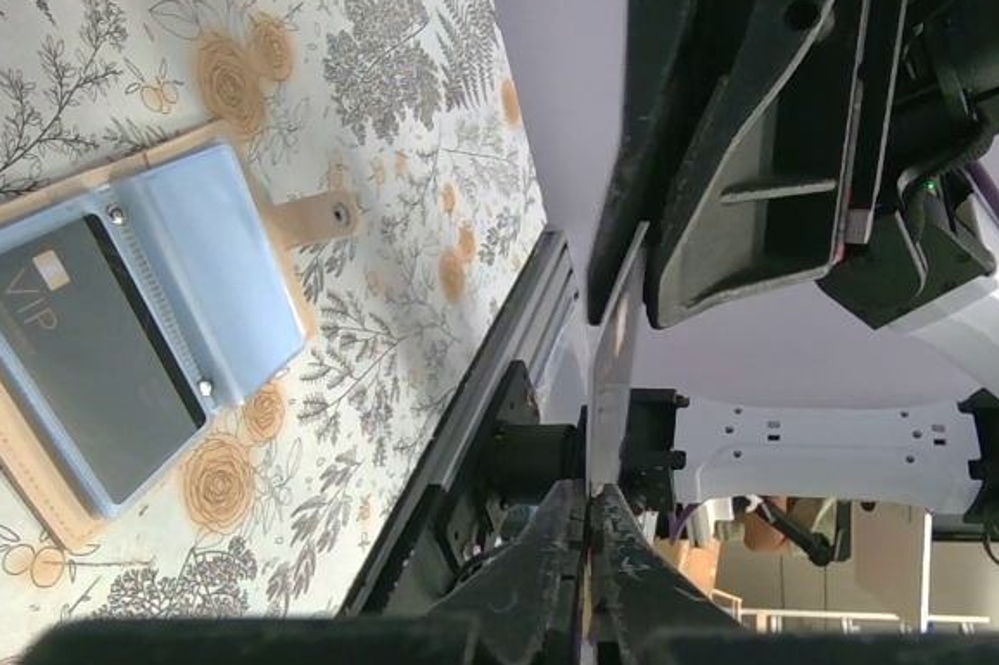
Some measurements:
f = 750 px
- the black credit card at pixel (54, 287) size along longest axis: 8.4 centimetres
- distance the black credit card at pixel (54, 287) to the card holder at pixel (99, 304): 1.6 centimetres
